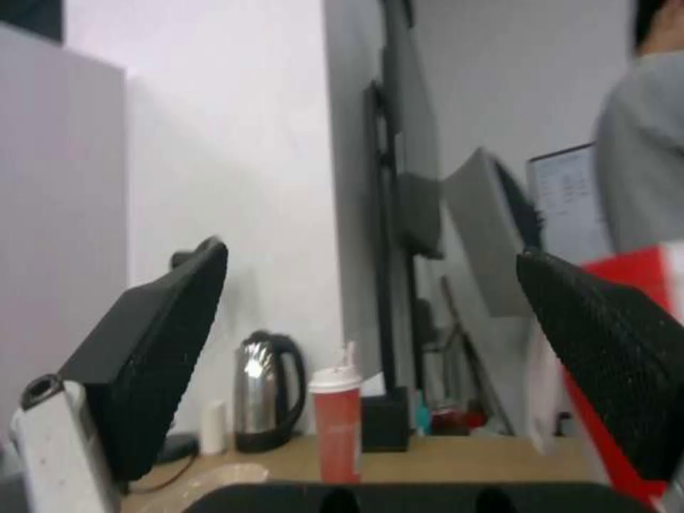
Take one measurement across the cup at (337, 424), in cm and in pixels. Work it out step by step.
Actual size: about 6.9 cm
Edge pixels: (316, 424), (360, 424)
Size in the image = 360 - 316 = 44 px
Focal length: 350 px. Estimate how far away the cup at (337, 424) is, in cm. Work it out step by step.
Depth = focal length * actual size / size in the image = 350 * 6.9 / 44 = 54.9 cm
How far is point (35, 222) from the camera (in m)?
1.103
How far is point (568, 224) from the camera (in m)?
2.531
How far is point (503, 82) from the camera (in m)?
3.099
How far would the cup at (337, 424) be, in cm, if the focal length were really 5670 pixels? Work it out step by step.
Depth = focal length * actual size / size in the image = 5670 * 6.9 / 44 = 889.2 cm
